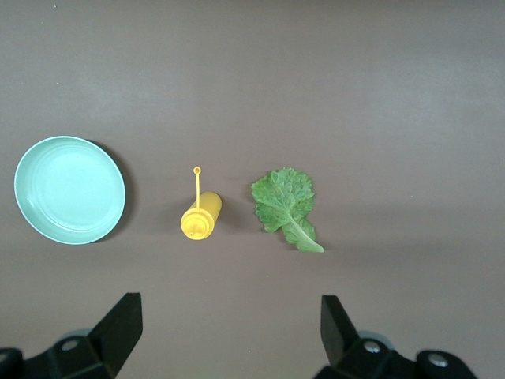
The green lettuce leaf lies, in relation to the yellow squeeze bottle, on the right side of it in the image.
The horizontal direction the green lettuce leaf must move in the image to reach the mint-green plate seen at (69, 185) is left.
